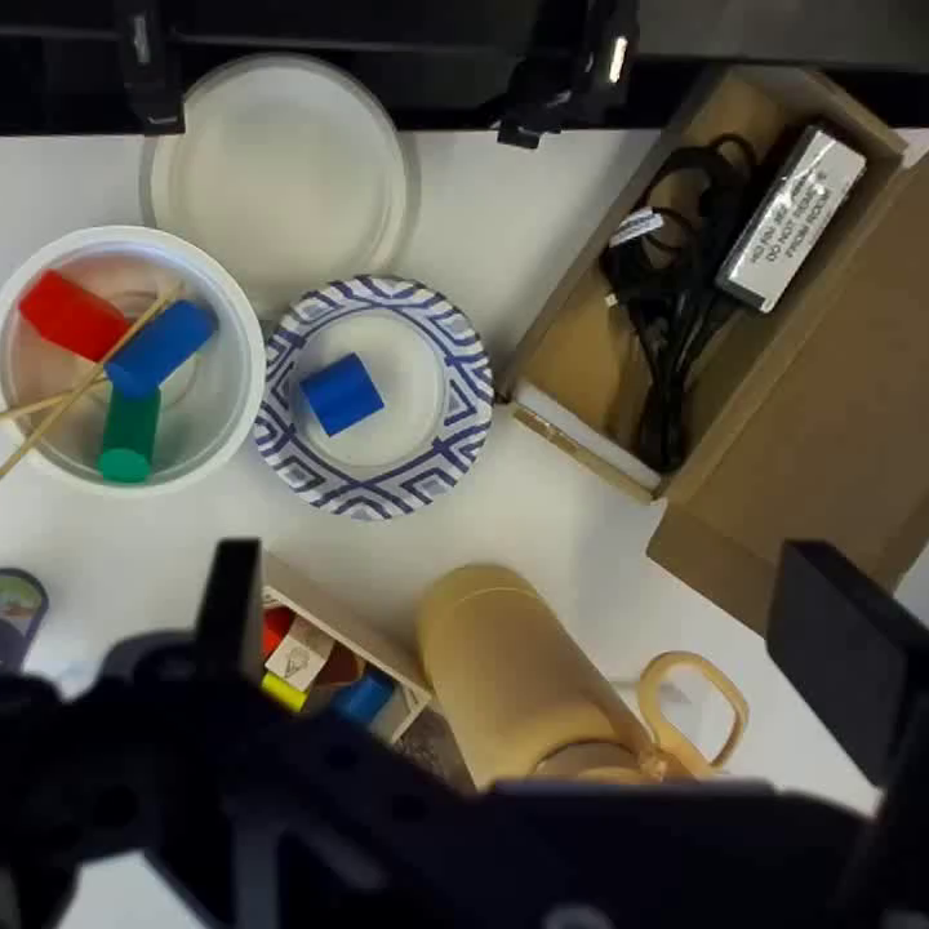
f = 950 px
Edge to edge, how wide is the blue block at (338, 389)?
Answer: Approx. 41mm.
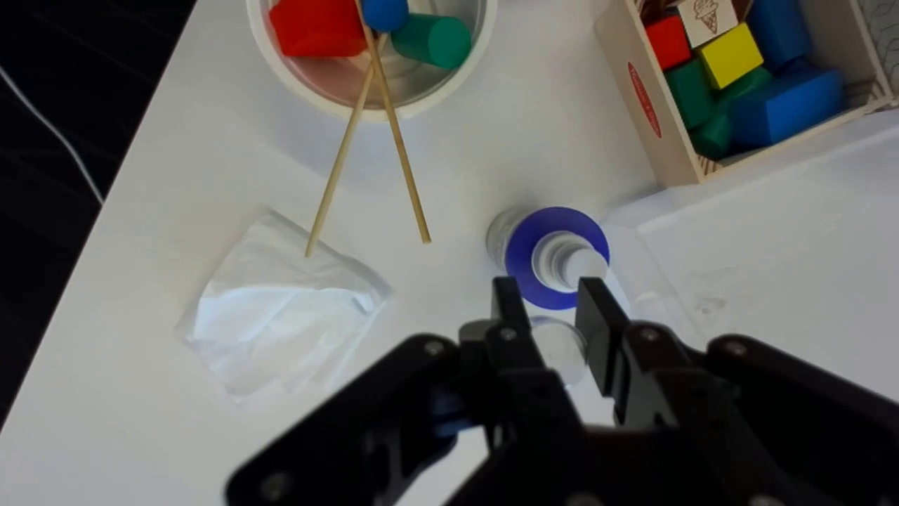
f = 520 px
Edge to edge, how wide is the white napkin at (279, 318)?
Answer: Approx. 113mm.
